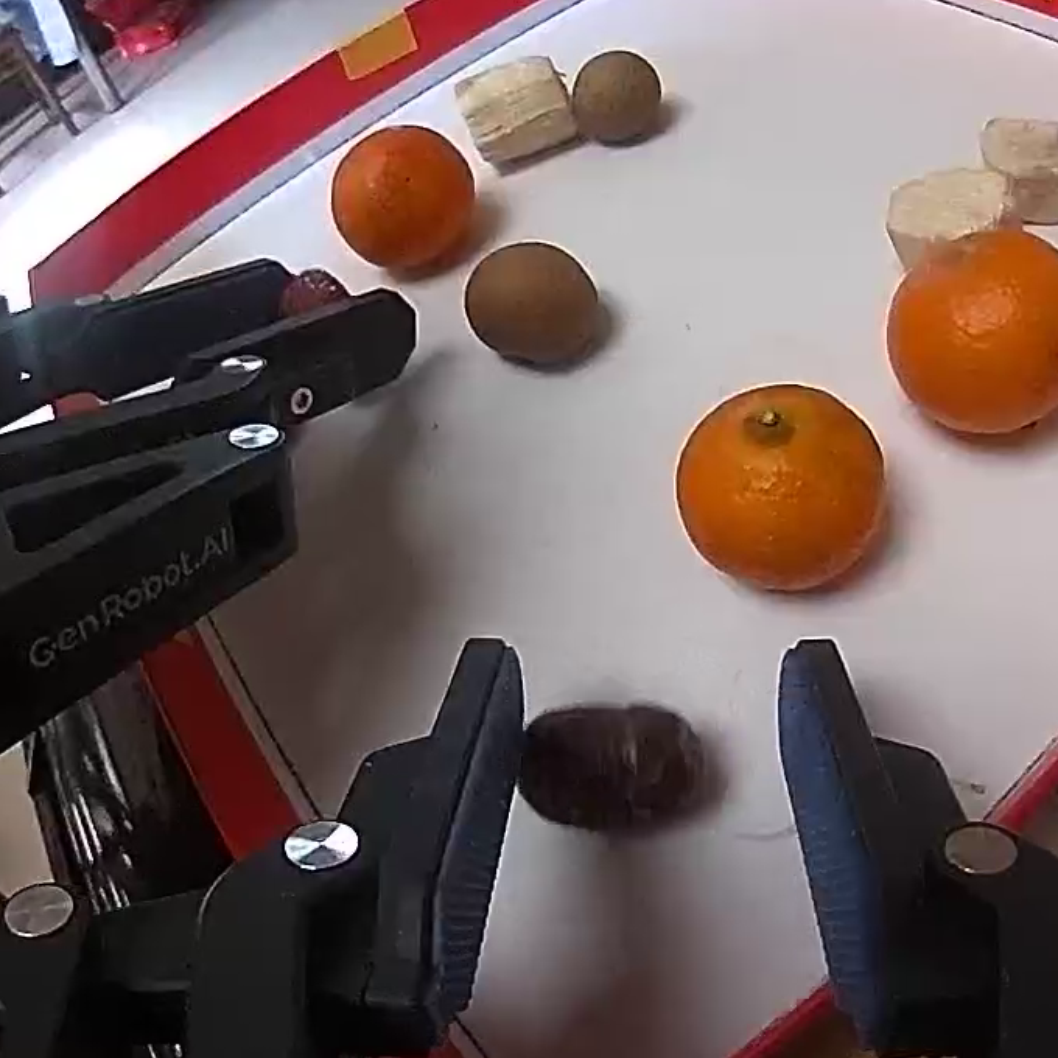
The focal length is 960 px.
Which is nearer in depth, the red-rimmed white tray located at (833, 44) or the orange located at (781, 486)?
[A] the orange [B] the red-rimmed white tray
A

In the actual world, the orange located at (781, 486) is how far from the red-rimmed white tray located at (833, 44)?
[A] 725 millimeters [B] 169 millimeters [C] 1502 millimeters [D] 350 millimeters
B

I'm curious how wide the orange located at (781, 486) is.
[A] 11 millimeters [B] 30 millimeters [C] 19 millimeters
B

